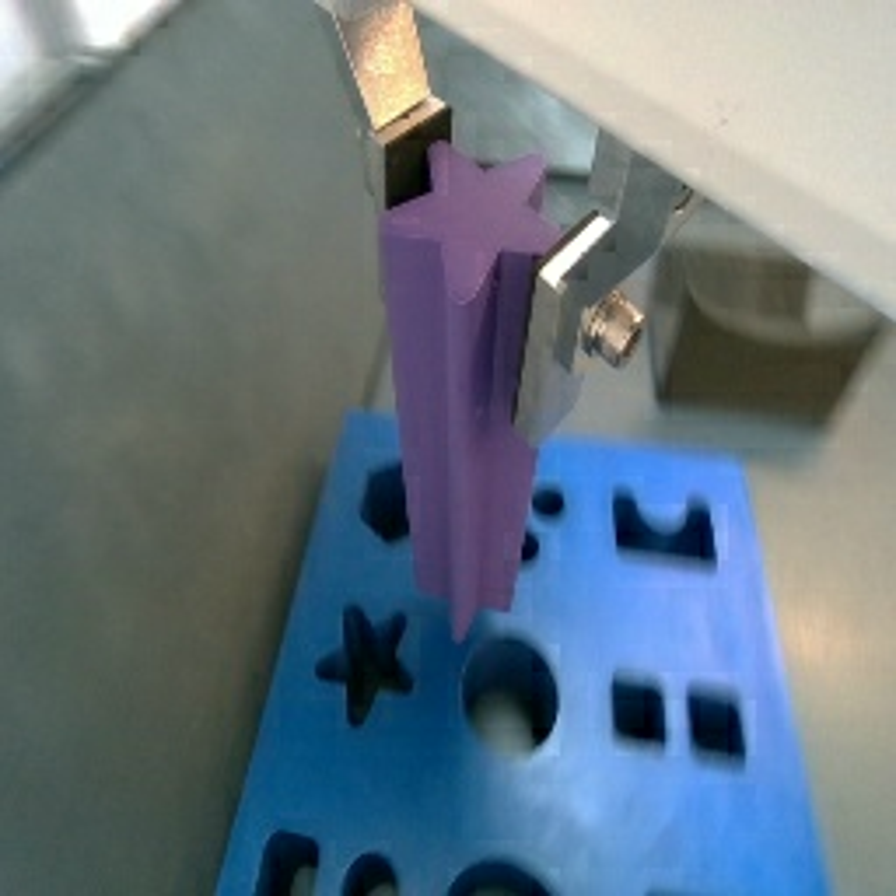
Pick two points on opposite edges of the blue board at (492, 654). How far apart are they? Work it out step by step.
True span ≈ 22.9 cm
Edges: (281, 654), (778, 654)
Apparent span = 778 - 281 = 497 px
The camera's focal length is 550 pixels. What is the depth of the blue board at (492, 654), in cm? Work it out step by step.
Depth = focal length × true span / apparent span = 550 × 22.9 / 497 = 25.3 cm
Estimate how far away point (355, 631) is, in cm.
26.9
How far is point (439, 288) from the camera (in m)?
0.124
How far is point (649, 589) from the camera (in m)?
0.267
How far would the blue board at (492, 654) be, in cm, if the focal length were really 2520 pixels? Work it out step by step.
Depth = focal length × true span / apparent span = 2520 × 22.9 / 497 = 116.1 cm
